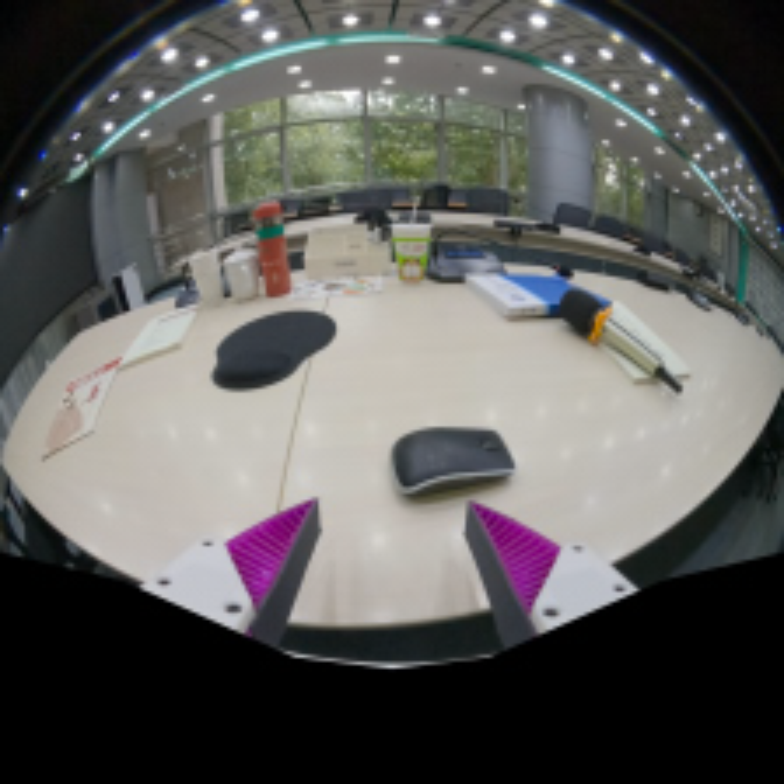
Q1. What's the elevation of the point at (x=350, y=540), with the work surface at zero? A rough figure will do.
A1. 0 millimeters

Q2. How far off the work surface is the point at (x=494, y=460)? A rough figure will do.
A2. 19 millimeters

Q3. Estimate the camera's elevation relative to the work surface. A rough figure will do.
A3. 220 millimeters

